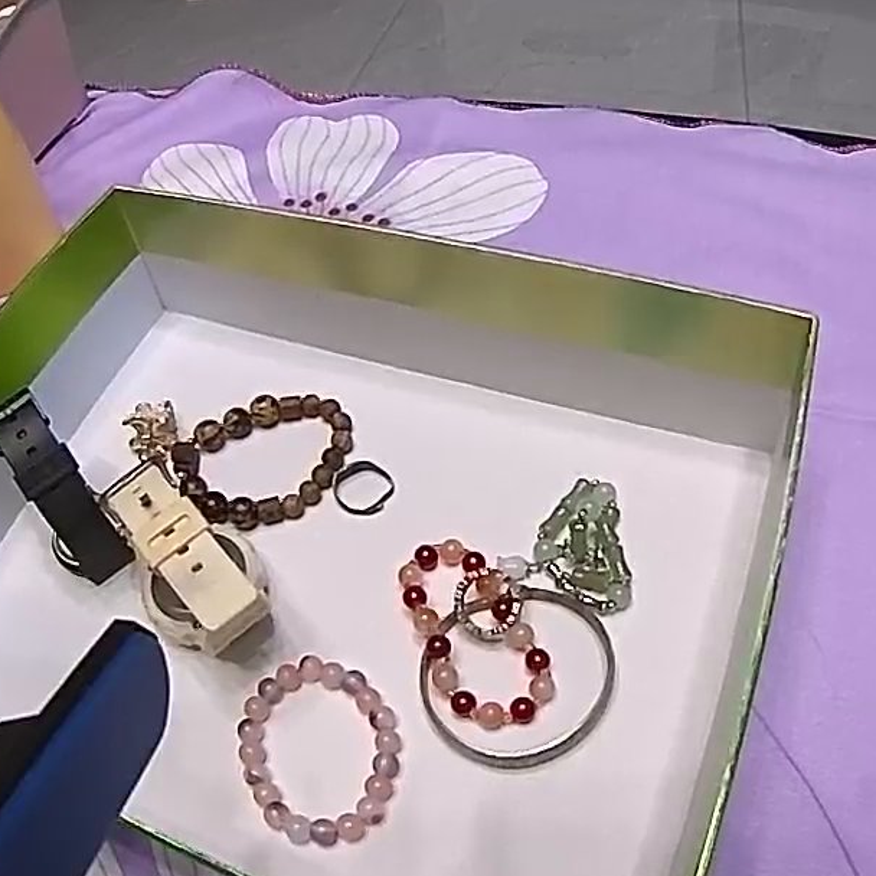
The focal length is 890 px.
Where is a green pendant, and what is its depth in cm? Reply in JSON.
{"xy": [574, 549], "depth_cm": 29.0}
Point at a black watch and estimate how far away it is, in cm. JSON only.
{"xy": [94, 549], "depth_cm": 27.7}
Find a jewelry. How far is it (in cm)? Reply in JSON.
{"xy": [303, 672], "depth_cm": 26.4}
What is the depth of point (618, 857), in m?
0.227
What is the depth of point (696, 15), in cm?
149.1
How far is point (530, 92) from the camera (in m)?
1.323
